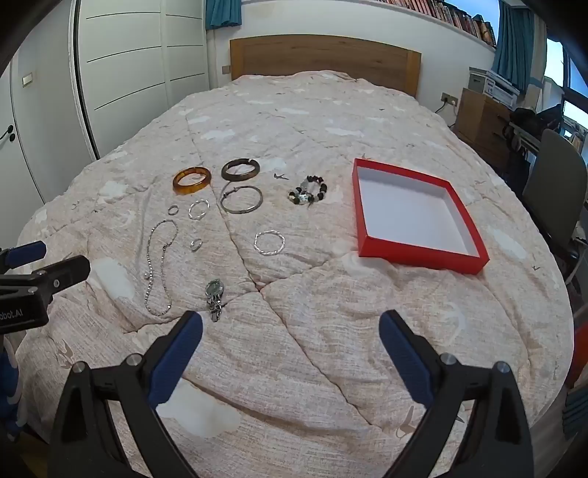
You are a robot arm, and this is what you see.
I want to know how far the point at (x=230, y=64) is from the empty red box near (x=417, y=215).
2105 mm
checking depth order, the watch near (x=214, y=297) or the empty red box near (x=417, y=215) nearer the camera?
the watch
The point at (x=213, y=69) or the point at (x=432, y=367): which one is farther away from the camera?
the point at (x=213, y=69)
